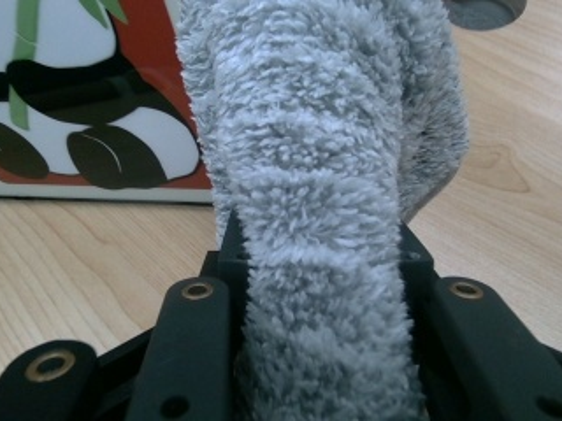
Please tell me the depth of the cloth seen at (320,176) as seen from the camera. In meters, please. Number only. 0.071
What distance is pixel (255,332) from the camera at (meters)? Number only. 0.075
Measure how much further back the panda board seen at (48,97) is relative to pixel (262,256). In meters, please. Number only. 0.094
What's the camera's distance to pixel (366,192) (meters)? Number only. 0.073
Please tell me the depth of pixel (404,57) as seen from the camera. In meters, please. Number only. 0.081
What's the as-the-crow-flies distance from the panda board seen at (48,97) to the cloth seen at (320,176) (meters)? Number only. 0.155
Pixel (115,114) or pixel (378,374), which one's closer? pixel (378,374)
